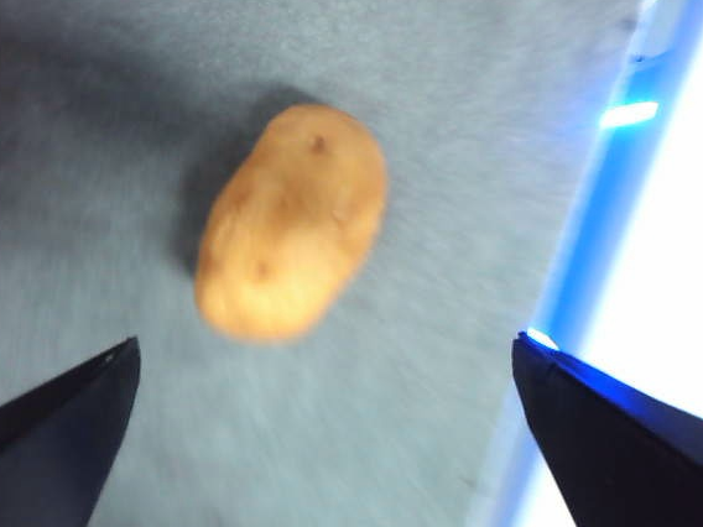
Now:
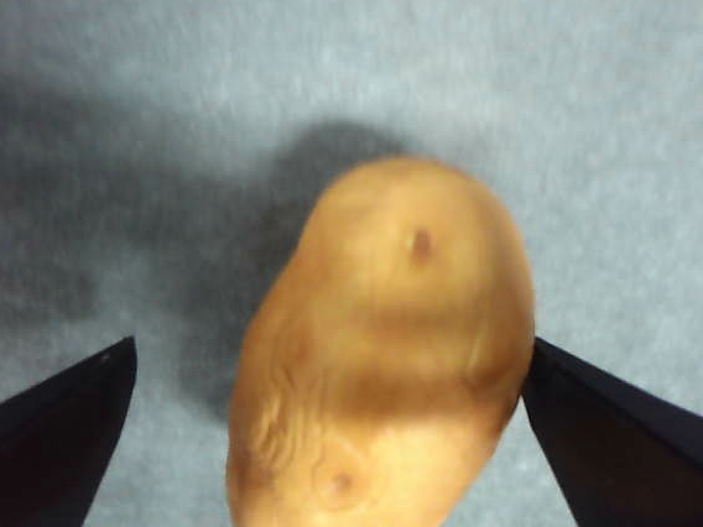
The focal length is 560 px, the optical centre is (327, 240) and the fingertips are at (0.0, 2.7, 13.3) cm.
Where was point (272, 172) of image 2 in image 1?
[242, 112]
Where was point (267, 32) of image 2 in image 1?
[249, 28]
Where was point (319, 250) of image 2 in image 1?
[264, 142]
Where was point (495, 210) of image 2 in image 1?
[364, 134]
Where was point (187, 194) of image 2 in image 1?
[187, 120]
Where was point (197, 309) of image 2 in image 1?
[185, 195]
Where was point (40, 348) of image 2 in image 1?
[79, 206]
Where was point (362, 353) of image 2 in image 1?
[279, 197]
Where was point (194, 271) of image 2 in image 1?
[186, 169]
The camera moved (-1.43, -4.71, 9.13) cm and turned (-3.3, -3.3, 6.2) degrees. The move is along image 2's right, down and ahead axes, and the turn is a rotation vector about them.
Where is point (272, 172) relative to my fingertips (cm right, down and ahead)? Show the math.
Match in image 1: (242, 112)
Lens distortion: small
With the camera's turn undone = (242, 112) rotated by (3.3, 3.3, -6.2) degrees = (259, 87)
Disparity in y = 87 - 172 = -85 px
Pixels from centre = 87 - 240 = -153 px
Depth = (focal length · move down - pixels from centre · move ahead) / disparity = (560 · (-4.71) - (-153) · 9.13) / (-85) = (-2637.6 - (-1396.89)) / (-85) = -1240.71 / (-85) = 14.6 cm
Right of the camera = (x - centre x) · depth / focal length = (272 - 327) · 14.6 / 560 = -1.4 cm
Down from the camera = (y - centre y) · depth / focal length = (172 - 240) · 14.6 / 560 = -1.8 cm
Offset = (right, down, depth) - fingertips = (-1.4, -1.8, 14.6) - (0.0, 2.7, 13.3) = (-1.4, -4.5, 1.3) cm
Would the fingertips close on that exact spot? no
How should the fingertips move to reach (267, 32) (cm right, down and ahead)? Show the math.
Match in image 1: (249, 28)
Lens distortion: small
With the camera's turn undone = (249, 28) rotated by (3.3, 3.3, -6.2) degrees = (256, 0)
Disparity in y = 0 - 32 = -32 px
Pixels from centre = 0 - 240 = -240 px
Depth = (focal length · move down - pixels from centre · move ahead) / disparity = (560 · (-4.71) - (-240) · 9.13) / (-32) = (-2637.6 - (-2191.2)) / (-32) = -446.4 / (-32) = 13.9 cm
Right of the camera = (x - centre x) · depth / focal length = (267 - 327) · 13.9 / 560 = -1.5 cm
Down from the camera = (y - centre y) · depth / focal length = (32 - 240) · 13.9 / 560 = -5.2 cm
Offset = (right, down, depth) - fingertips = (-1.5, -5.2, 13.9) - (0.0, 2.7, 13.3) = (-1.5, -7.9, 0.6) cm
Would the fingertips close on that exact spot? no
